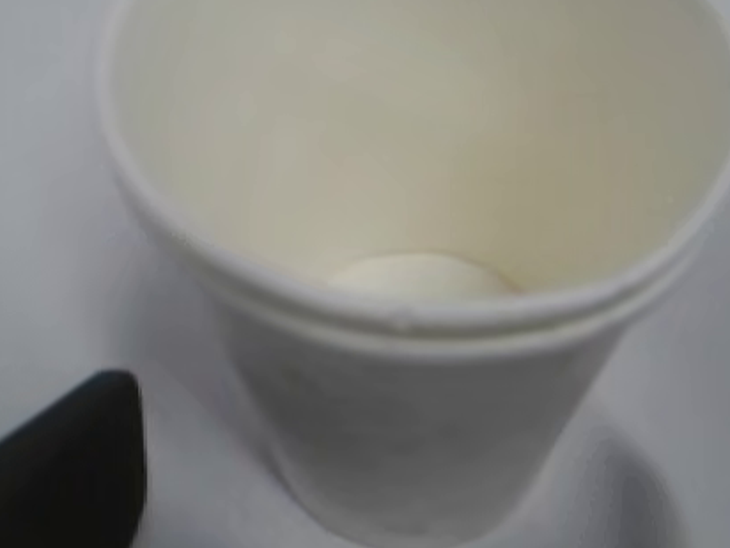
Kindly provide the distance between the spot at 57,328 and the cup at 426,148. They're about 7.9 centimetres apart.
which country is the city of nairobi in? kenya
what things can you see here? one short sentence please there's a white cup on a pale surface, with a dark gripper finger at the left edge.
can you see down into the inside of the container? yes, you can
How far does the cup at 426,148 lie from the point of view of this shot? I'd estimate 15.1 centimetres.
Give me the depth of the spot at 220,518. 15.1 centimetres or so.
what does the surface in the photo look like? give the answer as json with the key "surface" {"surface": "plain, pale grey or white"}
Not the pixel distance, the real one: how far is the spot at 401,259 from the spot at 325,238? About 2.0 centimetres.
